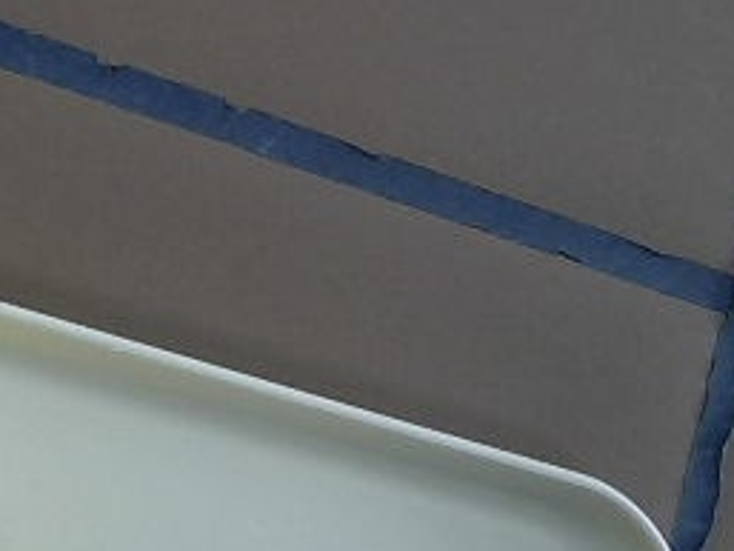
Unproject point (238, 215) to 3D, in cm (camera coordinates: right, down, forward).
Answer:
(-2.9, -1.4, 30.2)

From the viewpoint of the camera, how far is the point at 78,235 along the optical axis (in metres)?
0.290

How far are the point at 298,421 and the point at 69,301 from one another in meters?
0.058

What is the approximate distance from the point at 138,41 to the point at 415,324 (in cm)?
9.1

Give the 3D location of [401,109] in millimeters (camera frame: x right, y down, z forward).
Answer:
(8, -39, 316)

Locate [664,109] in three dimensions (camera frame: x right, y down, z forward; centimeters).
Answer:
(7.3, -4.1, 33.6)

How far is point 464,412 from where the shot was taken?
31.4cm

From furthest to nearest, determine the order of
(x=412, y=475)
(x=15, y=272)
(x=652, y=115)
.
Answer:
(x=652, y=115) → (x=412, y=475) → (x=15, y=272)

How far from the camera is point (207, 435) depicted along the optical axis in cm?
29.5

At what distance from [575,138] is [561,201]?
0.016 metres

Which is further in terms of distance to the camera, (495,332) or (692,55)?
(692,55)

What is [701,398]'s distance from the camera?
13.10 inches

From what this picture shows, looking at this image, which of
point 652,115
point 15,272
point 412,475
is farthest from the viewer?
point 652,115

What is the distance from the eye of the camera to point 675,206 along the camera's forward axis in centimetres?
33.5

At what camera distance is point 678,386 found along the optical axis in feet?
1.087

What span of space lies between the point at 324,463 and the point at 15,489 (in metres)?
0.069

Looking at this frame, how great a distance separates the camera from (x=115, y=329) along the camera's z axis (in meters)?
0.292

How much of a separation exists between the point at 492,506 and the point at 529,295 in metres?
0.050

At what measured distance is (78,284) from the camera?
11.40 inches

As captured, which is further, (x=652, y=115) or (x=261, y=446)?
(x=652, y=115)

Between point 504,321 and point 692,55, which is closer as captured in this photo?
point 504,321

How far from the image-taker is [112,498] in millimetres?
288

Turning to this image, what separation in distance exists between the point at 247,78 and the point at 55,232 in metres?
0.057
